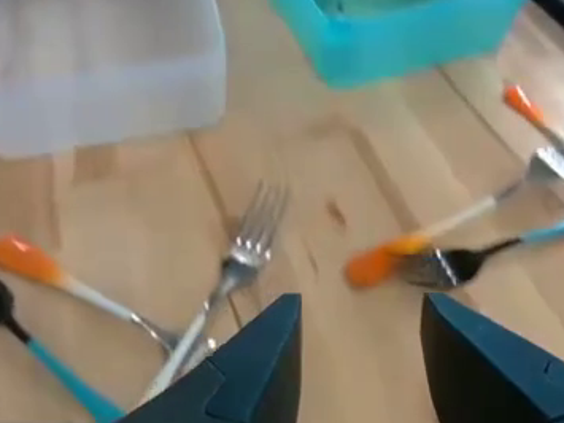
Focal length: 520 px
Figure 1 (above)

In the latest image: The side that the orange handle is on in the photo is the left.
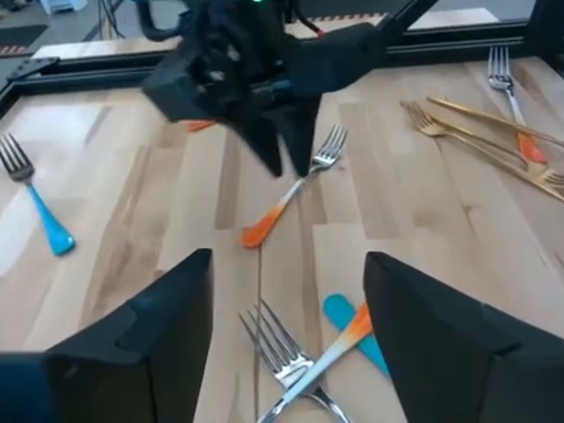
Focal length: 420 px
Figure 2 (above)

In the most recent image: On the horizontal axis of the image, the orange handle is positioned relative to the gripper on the right.
